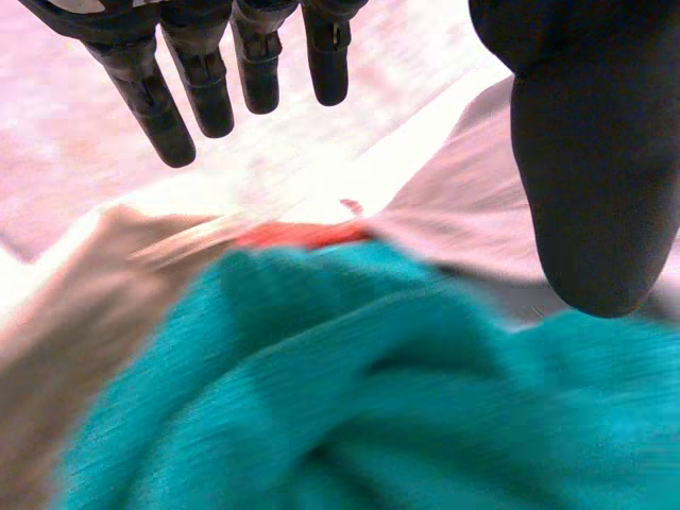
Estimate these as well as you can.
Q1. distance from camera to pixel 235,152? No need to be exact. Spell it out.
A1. Twenty-six inches.

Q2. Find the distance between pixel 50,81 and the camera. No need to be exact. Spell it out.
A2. Twenty-two inches.

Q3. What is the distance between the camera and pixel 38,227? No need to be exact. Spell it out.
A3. Twenty-four inches.

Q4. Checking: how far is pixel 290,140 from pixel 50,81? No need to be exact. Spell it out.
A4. Thirteen inches.

